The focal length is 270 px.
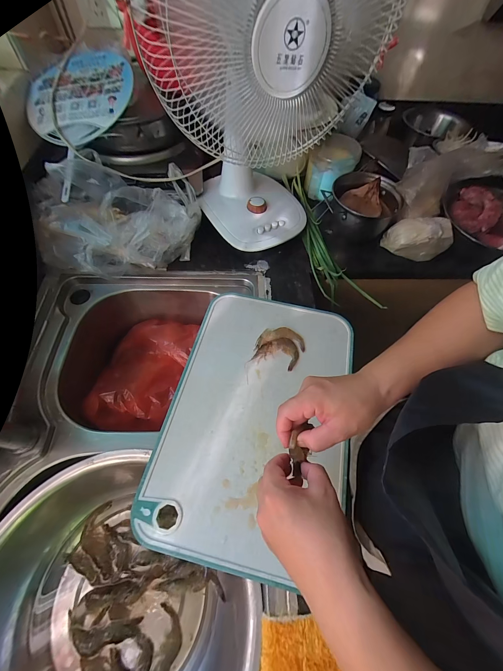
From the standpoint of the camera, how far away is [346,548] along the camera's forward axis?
0.705 feet

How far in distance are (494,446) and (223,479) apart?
0.305 metres

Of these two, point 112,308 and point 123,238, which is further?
point 112,308

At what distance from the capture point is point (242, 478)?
372 millimetres

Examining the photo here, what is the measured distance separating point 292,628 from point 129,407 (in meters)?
0.368

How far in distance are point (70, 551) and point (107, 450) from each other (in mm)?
175

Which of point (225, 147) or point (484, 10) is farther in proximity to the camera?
point (484, 10)

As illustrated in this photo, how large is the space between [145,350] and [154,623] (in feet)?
1.479

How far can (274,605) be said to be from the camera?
1.029 feet

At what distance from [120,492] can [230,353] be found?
28.3 centimetres

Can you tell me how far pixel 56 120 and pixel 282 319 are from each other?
58.7 cm

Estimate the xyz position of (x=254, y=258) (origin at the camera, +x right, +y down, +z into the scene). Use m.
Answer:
(0.006, -0.167, 0.578)

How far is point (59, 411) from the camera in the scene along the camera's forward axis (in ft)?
1.395

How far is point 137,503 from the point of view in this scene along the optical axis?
1.154ft

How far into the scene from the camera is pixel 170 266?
0.559m

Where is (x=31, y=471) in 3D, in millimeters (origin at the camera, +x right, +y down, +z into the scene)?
(-313, 194, 380)

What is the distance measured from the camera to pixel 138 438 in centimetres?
41.0

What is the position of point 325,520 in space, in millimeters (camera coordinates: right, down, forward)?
(63, 159, 229)

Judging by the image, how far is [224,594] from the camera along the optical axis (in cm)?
37.4

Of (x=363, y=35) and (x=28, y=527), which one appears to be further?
(x=363, y=35)

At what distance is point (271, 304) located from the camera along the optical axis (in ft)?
1.707

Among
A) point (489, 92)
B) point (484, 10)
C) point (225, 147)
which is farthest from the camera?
point (489, 92)

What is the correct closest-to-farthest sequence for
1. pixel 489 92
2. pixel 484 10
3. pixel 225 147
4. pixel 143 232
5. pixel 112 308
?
pixel 225 147 < pixel 143 232 < pixel 112 308 < pixel 484 10 < pixel 489 92
